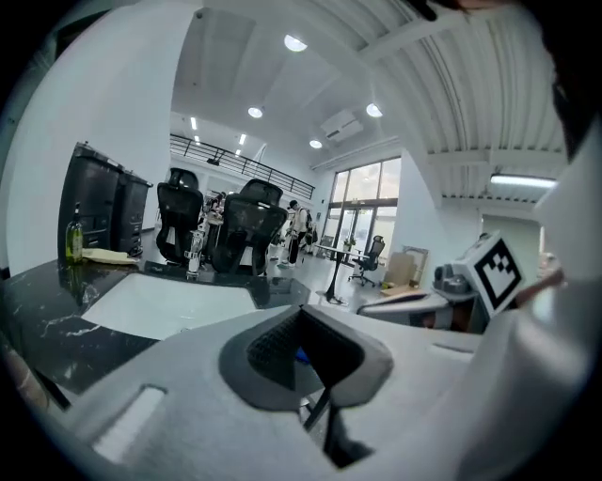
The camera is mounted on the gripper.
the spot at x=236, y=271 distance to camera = 104.1 cm
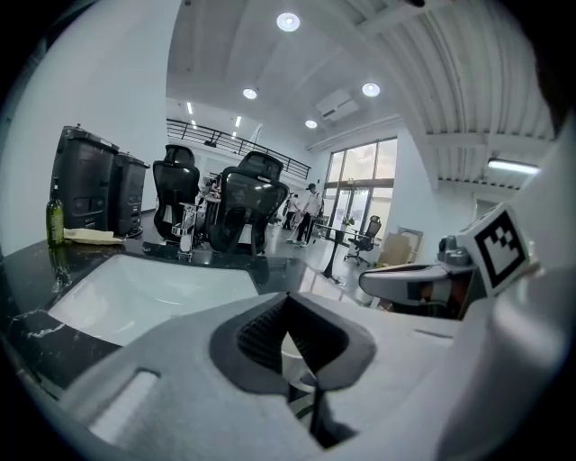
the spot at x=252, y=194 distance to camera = 92.0 cm
